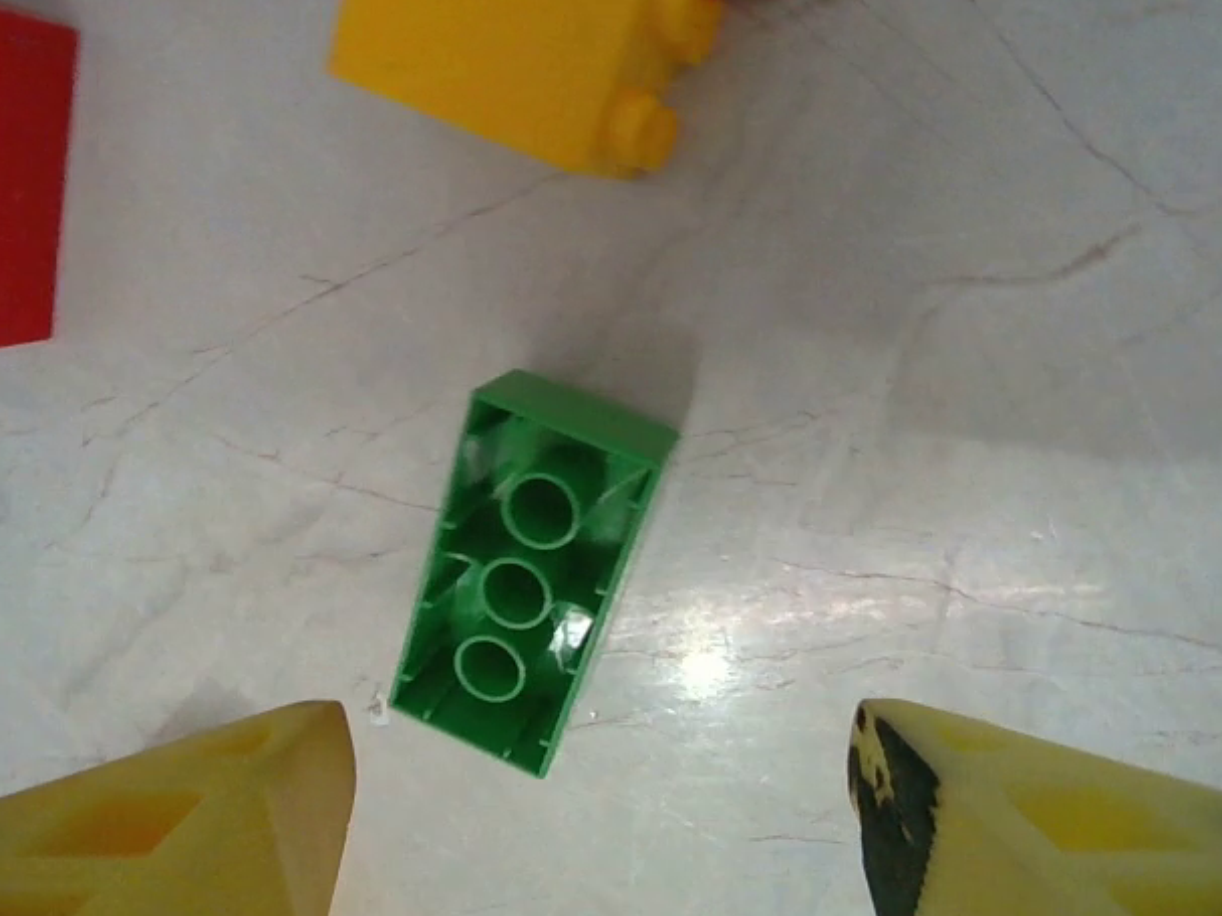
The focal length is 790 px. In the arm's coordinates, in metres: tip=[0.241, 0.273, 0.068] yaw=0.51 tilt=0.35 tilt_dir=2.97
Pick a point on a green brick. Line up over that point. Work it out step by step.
Green brick: pixel (532, 572)
Going straight down, the gripper lands at: (680, 561)
Gap right in the picture: about -0.020 m
Gap up in the picture: about 0.005 m
Picture right, in the arm's axes = (cos(yaw), sin(yaw)) = (cos(0.51), sin(0.51)) = (0.873, 0.488)
Picture up, in the arm's axes = (-sin(yaw), cos(yaw)) = (-0.488, 0.873)
Move = gap right * picture right + gap up * picture up = -0.020 * (0.873, 0.488) + 0.005 * (-0.488, 0.873) = (-0.020, -0.005) m
Target = tip + move = (0.241, 0.273) + (-0.020, -0.005) = (0.221, 0.268) m
Distance to move = sqrt((-0.020)^2 + (-0.005)^2) = 0.021 m
Lined up before moving (within 0.02 m)? 0.021 >= 0.02, so no
